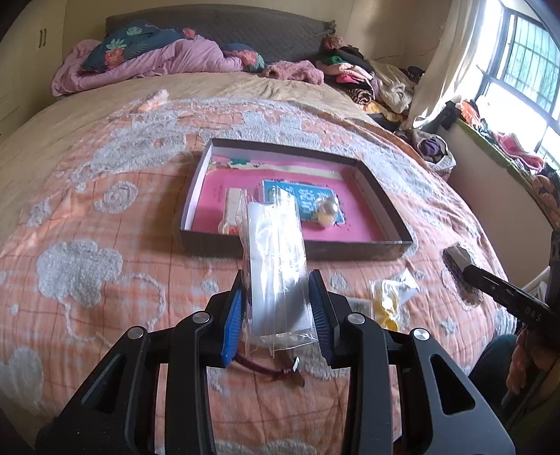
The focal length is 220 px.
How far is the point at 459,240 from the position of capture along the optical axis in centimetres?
37.3

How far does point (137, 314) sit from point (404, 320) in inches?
12.15

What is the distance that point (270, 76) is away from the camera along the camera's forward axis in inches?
45.38

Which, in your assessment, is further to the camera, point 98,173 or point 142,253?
point 98,173

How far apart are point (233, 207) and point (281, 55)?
1.925 metres

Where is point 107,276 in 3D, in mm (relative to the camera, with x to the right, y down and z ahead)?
(-188, 54, 183)

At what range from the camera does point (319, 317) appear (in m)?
0.088

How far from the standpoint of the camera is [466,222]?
418mm

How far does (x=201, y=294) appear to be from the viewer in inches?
8.06

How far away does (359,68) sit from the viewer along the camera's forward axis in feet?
4.195

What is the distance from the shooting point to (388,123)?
1.502 m

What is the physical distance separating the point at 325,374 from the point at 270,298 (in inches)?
5.64

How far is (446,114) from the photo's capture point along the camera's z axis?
1.339 metres

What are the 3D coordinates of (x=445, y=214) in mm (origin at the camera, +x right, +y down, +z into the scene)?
(398, -30, 423)

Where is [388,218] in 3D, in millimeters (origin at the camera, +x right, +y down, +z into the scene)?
(175, -15, 328)

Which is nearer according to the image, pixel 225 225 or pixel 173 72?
pixel 225 225

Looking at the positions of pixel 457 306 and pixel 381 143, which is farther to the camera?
pixel 381 143

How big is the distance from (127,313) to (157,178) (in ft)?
0.692

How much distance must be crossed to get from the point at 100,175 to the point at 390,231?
48.8cm

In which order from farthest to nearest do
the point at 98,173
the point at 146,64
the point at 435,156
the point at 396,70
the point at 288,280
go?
the point at 396,70 → the point at 435,156 → the point at 146,64 → the point at 98,173 → the point at 288,280

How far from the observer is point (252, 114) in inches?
22.80

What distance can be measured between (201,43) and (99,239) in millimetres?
1410

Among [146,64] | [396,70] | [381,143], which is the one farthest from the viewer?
[396,70]
